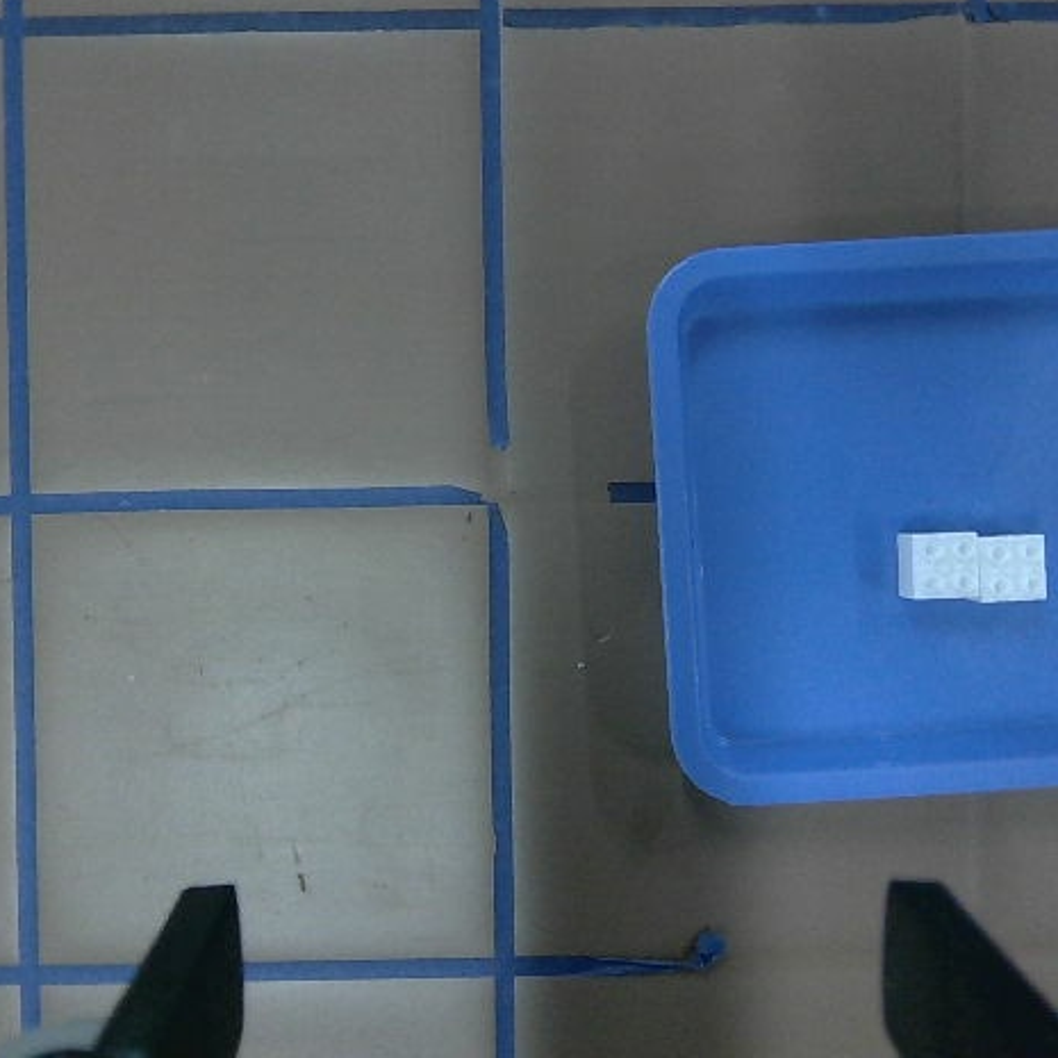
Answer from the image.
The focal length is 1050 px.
Tell me the width of the block at (938, 563) in the real world. In mm, please. A rough figure will do. Write numbers in words.
Answer:
thirty-seven millimetres
From this vantage point, how far off is the block at (938, 563), in mm? A rough figure will do. Write numbers in words.
Answer:
five hundred fourteen millimetres
